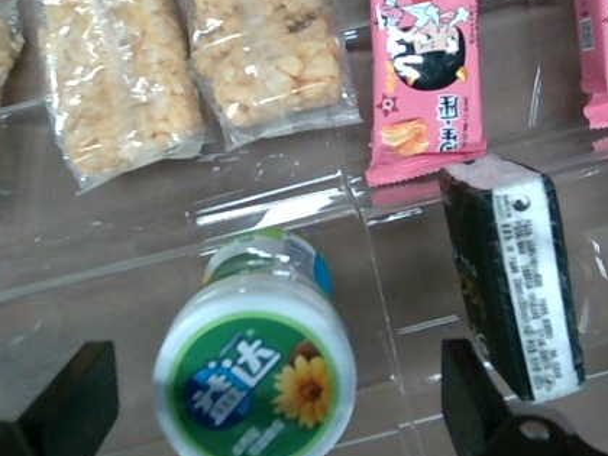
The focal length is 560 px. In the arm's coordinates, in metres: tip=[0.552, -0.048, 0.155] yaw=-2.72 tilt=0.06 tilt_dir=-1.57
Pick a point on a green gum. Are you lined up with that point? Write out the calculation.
Green gum: pixel (256, 378)
Spot straight below the gripper: (284, 345)
Gap right in the picture ≈ -0.007 m
Gap up in the picture ≈ -0.006 m
Picture right, in the arm's axes = (cos(yaw), sin(yaw)) = (cos(-2.72), sin(-2.72)) = (-0.912, -0.409)
Picture up, in the arm's axes = (-sin(yaw), cos(yaw)) = (0.409, -0.912)
Move = gap right * picture right + gap up * picture up = -0.007 * (-0.912, -0.409) + (-0.006) * (0.409, -0.912) = (0.004, 0.008) m
Goal = tip + move = (0.552, -0.048) + (0.004, 0.008) = (0.556, -0.040) m
Length of the move = sqrt(0.004^2 + 0.008^2) = 0.009 m
Lined up (within 0.02 m)? 0.009 < 0.02, so yes
